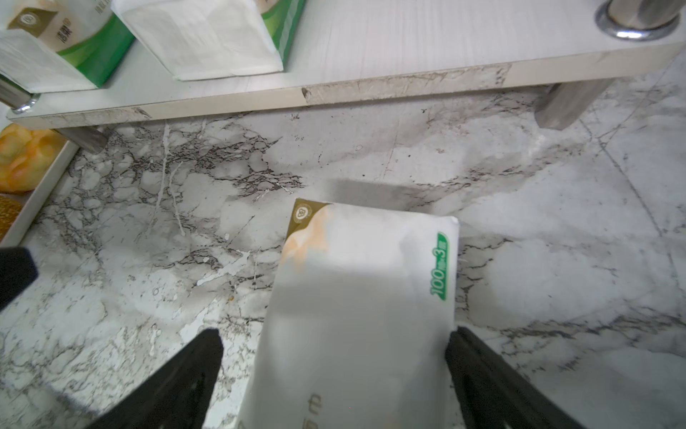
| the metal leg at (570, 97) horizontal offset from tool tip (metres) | right by 0.15 |
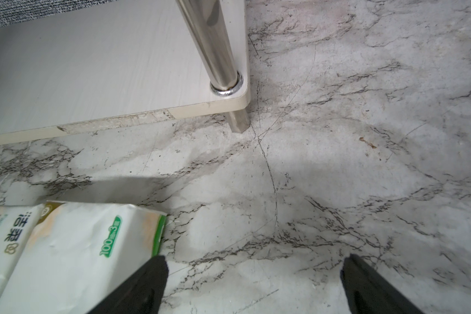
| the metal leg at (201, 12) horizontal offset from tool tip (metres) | left by 0.03 |
